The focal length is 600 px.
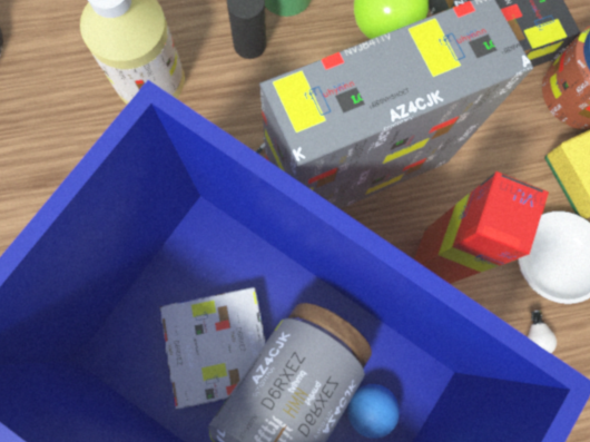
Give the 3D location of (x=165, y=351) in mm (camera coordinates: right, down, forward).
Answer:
(-113, 114, 525)

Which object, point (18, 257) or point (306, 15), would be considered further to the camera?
point (306, 15)

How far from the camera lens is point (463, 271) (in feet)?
1.523

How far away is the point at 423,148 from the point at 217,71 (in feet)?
0.764

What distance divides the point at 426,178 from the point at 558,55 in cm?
18.6

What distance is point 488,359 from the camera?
15.02 inches

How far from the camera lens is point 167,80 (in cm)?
53.4

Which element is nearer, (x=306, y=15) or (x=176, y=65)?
(x=176, y=65)

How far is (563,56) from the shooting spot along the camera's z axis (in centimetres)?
54.2

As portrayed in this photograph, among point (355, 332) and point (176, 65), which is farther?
point (176, 65)

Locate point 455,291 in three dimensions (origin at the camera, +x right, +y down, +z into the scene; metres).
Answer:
(0.088, 0.038, 0.324)

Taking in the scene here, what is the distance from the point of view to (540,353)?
31.8 centimetres

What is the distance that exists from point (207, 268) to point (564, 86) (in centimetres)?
36.7

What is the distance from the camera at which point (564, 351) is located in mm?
536

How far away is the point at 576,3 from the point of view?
23.99 inches

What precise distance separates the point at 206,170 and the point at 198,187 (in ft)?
0.314

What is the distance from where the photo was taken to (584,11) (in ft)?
1.994
